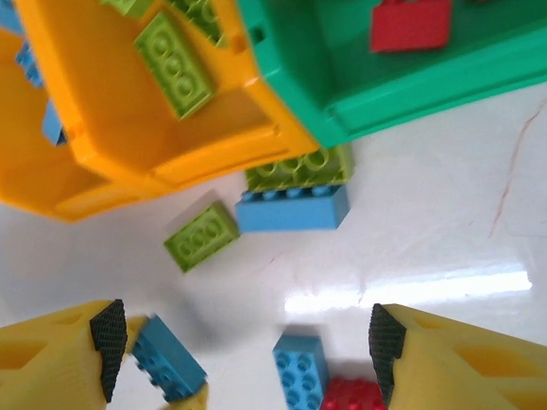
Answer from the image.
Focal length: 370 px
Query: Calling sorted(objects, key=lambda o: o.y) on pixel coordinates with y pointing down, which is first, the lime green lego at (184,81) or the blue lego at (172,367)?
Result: The lime green lego.
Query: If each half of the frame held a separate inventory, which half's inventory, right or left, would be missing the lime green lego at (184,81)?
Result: Right.
